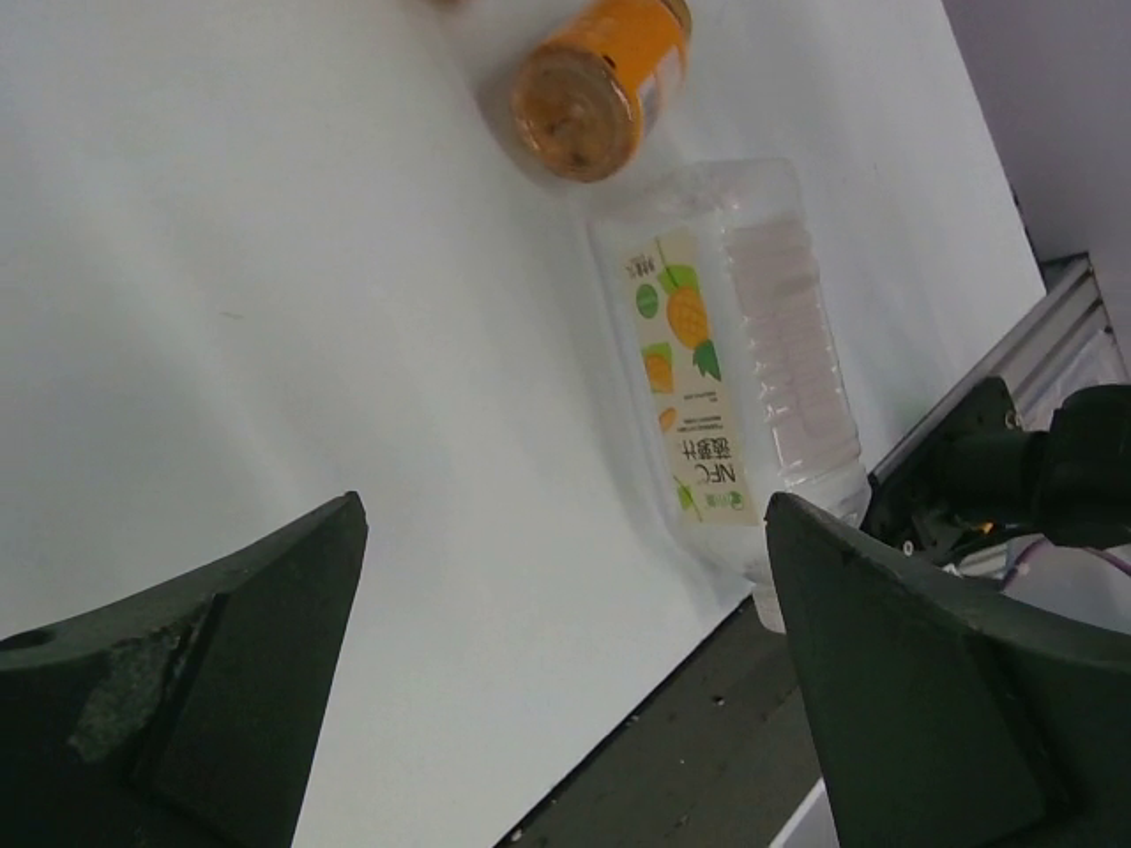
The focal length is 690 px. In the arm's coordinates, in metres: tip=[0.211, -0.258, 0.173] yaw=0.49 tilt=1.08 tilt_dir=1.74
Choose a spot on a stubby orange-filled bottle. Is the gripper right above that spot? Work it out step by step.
Stubby orange-filled bottle: at (591, 92)
Spot straight below the gripper: (372, 511)
Gap right in the image ≈ 0.072 m
Gap up in the image ≈ 0.175 m
Image right, in the arm's axes = (cos(yaw), sin(yaw)) = (cos(0.49), sin(0.49)) = (0.882, 0.471)
Image up, in the arm's axes = (-sin(yaw), cos(yaw)) = (-0.471, 0.882)
Move = gap right × image right + gap up × image up = 0.072 × (0.882, 0.471) + 0.175 × (-0.471, 0.882) = (-0.019, 0.188) m
Goal = tip + move = (0.211, -0.258) + (-0.019, 0.188) = (0.192, -0.070) m
Distance to move = √((-0.019)² + 0.188²) = 0.189 m
Lined up (within 0.02 m)? 0.189 ≥ 0.02, so no
